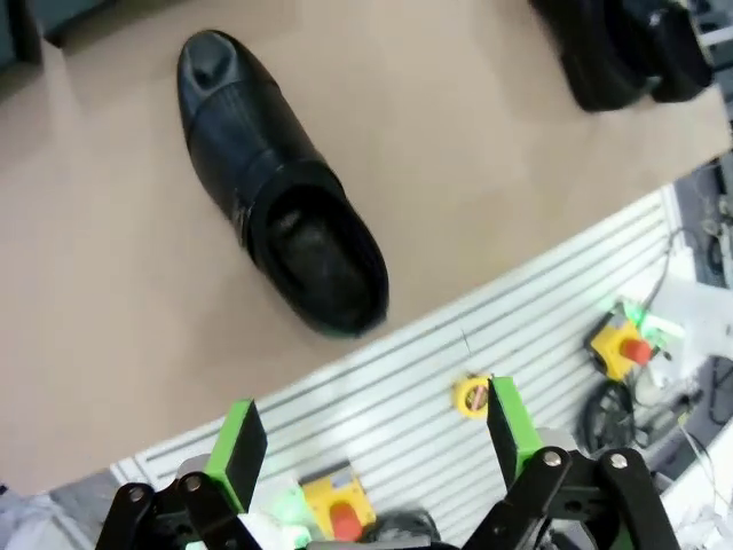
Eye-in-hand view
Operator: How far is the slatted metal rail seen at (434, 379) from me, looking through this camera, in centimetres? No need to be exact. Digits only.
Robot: 55
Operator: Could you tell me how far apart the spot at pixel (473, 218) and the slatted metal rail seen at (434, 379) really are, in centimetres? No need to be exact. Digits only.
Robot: 26
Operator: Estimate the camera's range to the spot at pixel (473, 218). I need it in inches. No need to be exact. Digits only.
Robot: 15
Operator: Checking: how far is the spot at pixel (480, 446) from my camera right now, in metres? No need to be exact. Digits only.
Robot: 0.59
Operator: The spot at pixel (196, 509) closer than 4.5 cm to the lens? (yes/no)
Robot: No.
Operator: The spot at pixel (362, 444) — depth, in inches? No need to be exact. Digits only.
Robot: 21
